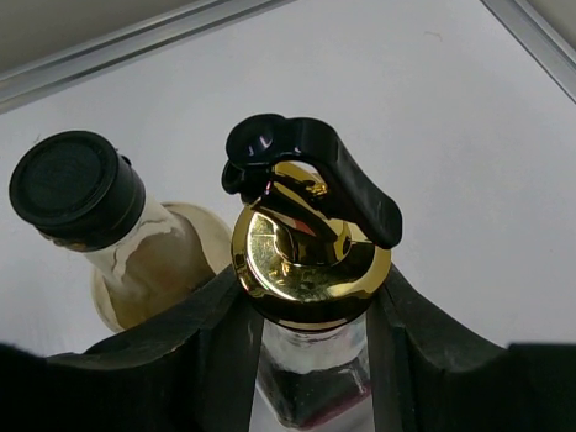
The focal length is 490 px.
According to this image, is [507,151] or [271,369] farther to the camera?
[507,151]

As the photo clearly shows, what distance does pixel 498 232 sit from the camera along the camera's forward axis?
370 millimetres

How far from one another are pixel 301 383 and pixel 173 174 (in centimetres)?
30.7

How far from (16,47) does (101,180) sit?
499mm

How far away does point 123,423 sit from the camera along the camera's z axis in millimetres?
57

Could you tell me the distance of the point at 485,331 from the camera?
340 millimetres

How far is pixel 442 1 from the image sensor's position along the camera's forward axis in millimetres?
484

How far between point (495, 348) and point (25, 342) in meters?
0.39

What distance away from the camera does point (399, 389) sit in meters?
0.07

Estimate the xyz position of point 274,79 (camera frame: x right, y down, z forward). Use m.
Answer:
(-0.013, -0.131, 0.464)

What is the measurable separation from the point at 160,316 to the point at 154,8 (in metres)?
0.55

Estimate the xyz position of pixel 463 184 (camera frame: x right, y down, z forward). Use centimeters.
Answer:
(14.6, -2.6, 39.2)

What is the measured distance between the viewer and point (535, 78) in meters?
0.43

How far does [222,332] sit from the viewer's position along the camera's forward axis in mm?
94

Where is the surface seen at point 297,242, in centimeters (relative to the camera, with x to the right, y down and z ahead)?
(0.2, 0.5, 10.1)

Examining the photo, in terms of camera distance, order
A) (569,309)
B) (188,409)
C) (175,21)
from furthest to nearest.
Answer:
(175,21) → (569,309) → (188,409)

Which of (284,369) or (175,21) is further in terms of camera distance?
(175,21)

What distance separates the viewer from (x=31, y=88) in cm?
50.9

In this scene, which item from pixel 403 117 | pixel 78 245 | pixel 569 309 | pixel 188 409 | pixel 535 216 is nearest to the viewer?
pixel 188 409

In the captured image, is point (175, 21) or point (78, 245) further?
point (175, 21)

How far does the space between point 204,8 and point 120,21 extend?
102mm

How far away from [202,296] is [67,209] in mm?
56

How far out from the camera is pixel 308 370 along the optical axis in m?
0.15
